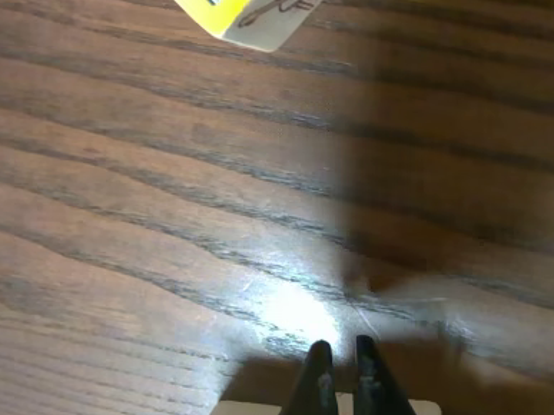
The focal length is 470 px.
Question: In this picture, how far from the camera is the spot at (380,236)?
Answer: The depth is 4.1 in.

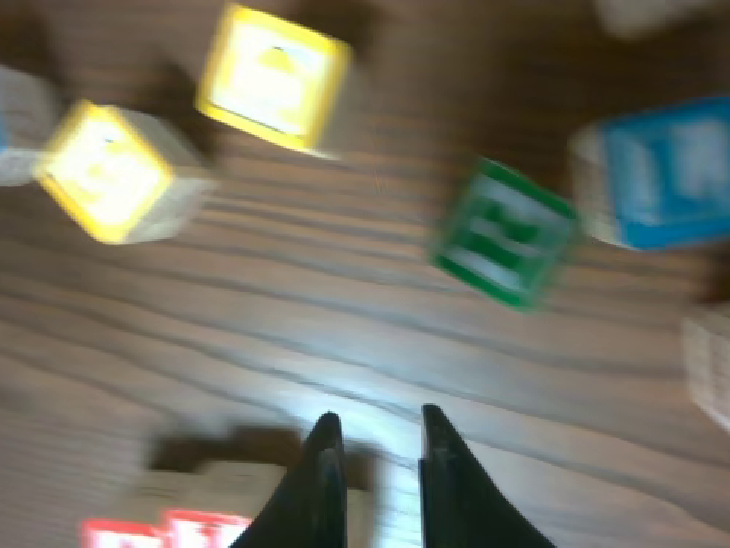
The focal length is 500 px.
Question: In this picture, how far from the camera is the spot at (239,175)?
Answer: The depth is 6.5 in.

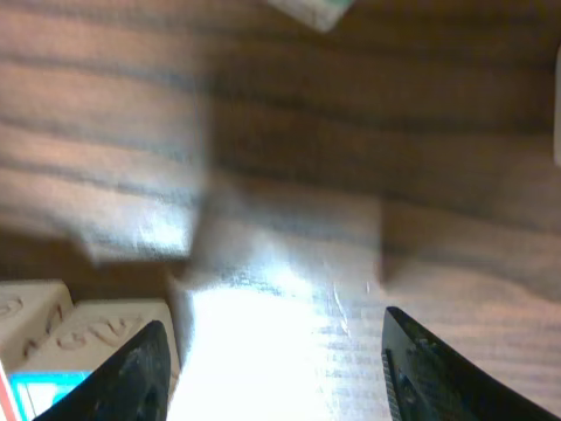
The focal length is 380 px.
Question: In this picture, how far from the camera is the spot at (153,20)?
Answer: The depth is 3.4 in.

